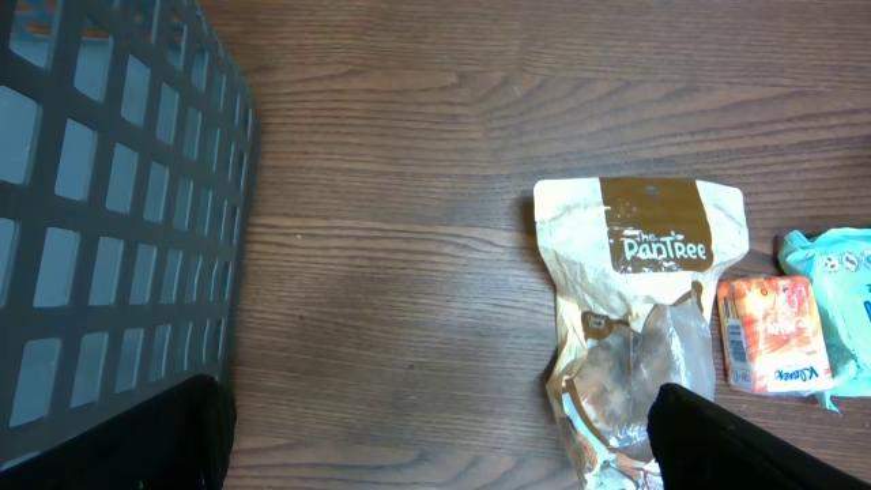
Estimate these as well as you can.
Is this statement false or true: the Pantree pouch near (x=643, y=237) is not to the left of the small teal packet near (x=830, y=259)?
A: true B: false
B
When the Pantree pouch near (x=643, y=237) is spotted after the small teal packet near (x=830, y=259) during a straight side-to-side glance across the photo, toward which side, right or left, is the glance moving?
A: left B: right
A
